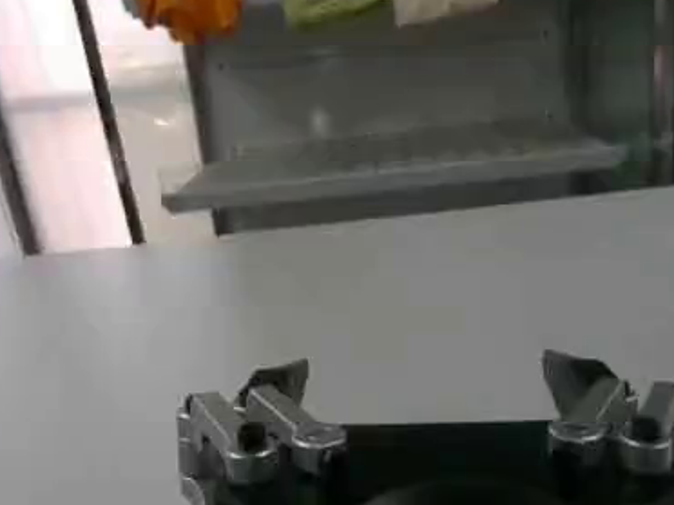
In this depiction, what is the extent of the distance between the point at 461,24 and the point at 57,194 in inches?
50.99

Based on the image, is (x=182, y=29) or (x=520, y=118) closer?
(x=182, y=29)

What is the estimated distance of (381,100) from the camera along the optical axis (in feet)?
4.829

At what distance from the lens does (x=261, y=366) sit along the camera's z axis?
0.370m

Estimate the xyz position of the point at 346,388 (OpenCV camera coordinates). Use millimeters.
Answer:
(6, 74, 332)

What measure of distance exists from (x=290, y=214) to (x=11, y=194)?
36.93 inches

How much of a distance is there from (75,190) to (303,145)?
2.699 feet

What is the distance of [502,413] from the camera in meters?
0.286

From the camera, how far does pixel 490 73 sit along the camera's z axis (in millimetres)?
1422

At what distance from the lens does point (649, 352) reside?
0.313 metres

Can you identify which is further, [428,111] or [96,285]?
[428,111]

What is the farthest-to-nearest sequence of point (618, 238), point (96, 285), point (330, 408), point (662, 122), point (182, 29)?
point (182, 29) → point (662, 122) → point (96, 285) → point (618, 238) → point (330, 408)

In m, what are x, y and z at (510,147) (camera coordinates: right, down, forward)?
(0.359, -0.218, 1.208)

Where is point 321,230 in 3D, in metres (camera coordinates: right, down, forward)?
(-0.014, -0.022, 0.619)

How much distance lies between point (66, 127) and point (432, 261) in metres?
1.640

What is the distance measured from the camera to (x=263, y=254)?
1.886ft

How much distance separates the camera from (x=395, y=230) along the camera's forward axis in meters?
0.586

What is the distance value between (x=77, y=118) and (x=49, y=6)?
0.305 meters

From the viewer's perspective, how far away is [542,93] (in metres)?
1.421

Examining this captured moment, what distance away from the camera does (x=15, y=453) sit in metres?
0.326

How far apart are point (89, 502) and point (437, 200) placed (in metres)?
1.275

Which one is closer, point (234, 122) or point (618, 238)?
point (618, 238)

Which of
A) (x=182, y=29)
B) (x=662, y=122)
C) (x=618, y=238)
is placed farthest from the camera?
(x=182, y=29)
